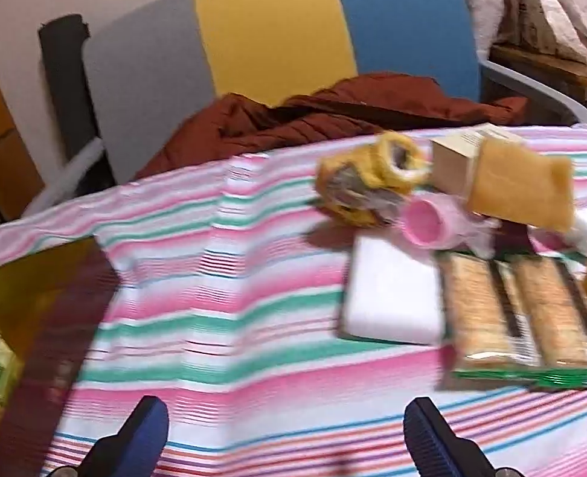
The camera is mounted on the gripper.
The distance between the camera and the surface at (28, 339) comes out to 286 millimeters.
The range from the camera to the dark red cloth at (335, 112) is 589 millimeters.
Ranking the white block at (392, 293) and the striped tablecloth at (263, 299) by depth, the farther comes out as the striped tablecloth.
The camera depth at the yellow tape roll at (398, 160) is 246 millimeters.
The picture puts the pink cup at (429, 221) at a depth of 232 millimeters.
